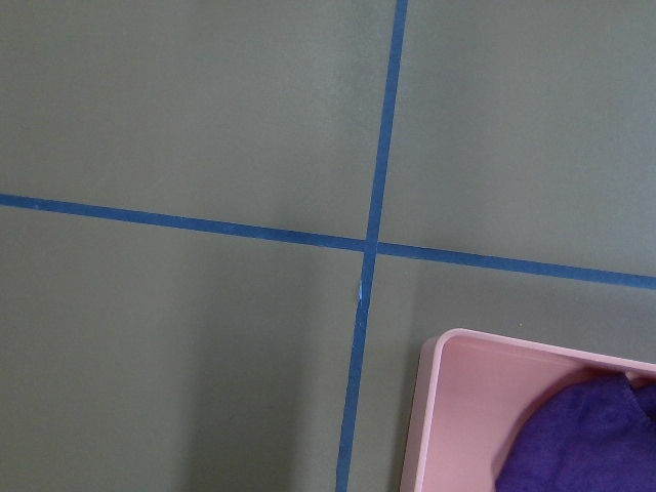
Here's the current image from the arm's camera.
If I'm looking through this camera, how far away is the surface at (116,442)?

38 cm

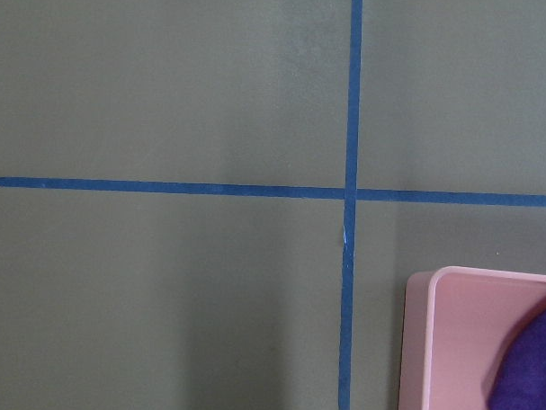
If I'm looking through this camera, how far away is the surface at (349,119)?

38 cm

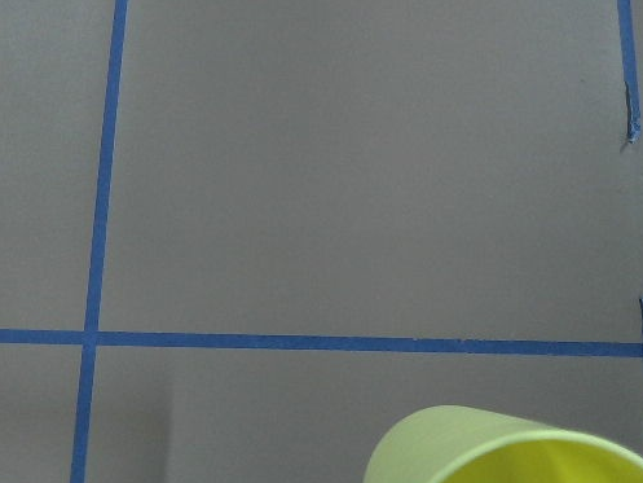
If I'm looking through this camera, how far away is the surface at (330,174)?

45 cm

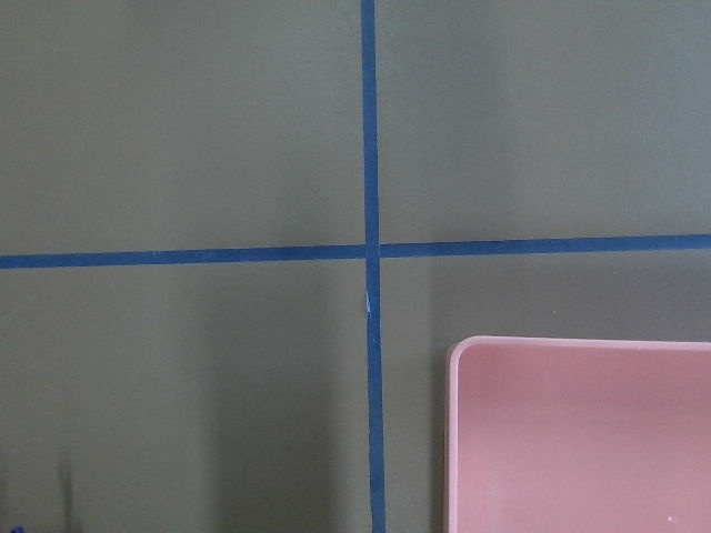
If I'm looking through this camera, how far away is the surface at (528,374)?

36 cm

